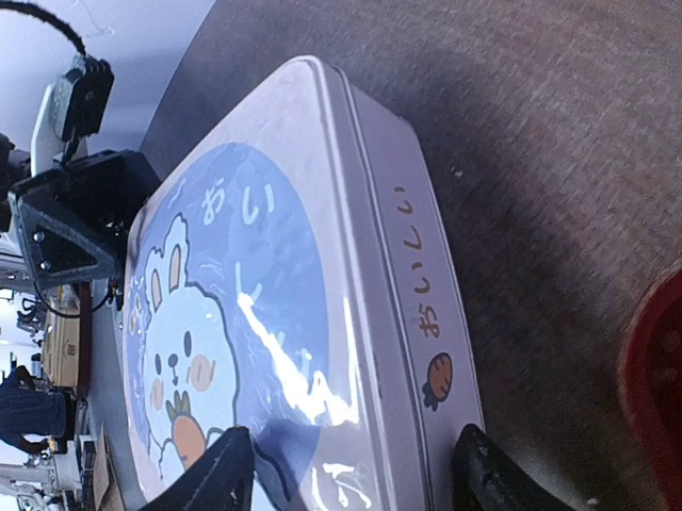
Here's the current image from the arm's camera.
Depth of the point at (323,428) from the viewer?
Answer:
3.2 in.
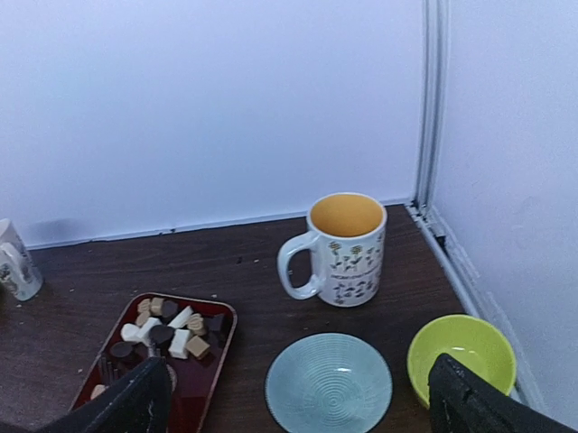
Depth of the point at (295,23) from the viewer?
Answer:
15.4 in.
